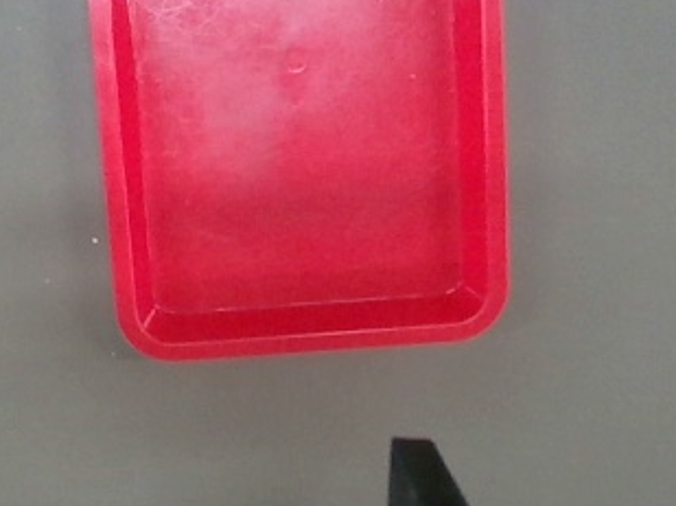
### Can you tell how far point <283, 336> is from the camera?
The depth is 58.9 centimetres.

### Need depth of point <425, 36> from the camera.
That's 57.5 centimetres.

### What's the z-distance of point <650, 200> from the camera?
The depth is 62.9 centimetres.

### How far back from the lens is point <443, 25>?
57.5 centimetres from the camera.

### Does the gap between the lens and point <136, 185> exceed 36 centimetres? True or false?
True.

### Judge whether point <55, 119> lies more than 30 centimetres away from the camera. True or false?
True.

